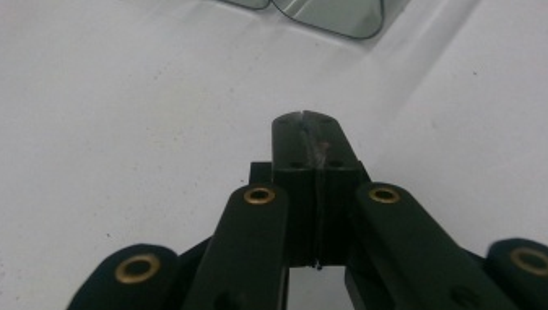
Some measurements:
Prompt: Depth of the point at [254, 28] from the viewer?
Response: 0.180 m

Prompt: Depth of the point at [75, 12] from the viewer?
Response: 0.245 m

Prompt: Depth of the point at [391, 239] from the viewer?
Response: 0.064 m

